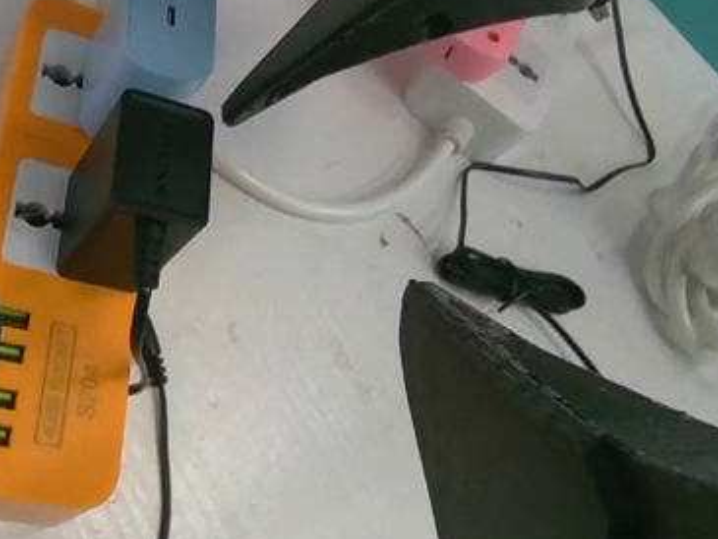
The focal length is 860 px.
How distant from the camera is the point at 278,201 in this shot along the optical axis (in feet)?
1.03

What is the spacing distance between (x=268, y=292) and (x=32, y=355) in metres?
0.10

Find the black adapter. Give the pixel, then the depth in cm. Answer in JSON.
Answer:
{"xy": [142, 189], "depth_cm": 20.0}

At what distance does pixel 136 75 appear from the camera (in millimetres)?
223

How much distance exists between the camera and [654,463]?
7.8cm

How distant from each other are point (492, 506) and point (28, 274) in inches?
6.18

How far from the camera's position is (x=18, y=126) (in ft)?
0.78

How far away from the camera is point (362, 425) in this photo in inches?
11.87

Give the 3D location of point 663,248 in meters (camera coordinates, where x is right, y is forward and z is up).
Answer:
(0.129, 0.400, 0.010)

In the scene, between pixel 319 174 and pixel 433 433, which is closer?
pixel 433 433

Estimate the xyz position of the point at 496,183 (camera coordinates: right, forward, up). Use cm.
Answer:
(5.7, 38.1, 3.7)

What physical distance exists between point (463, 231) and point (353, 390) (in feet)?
0.29

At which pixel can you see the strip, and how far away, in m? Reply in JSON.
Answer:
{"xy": [44, 396], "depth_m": 0.215}

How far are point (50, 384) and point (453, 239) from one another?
187 mm

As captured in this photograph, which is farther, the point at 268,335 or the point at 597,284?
the point at 597,284

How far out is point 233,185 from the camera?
0.31 metres

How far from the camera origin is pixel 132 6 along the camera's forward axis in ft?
0.74

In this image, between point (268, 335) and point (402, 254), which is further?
point (402, 254)

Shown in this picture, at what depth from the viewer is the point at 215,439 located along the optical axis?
0.889 feet

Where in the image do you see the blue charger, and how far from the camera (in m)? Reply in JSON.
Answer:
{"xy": [158, 32], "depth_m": 0.227}
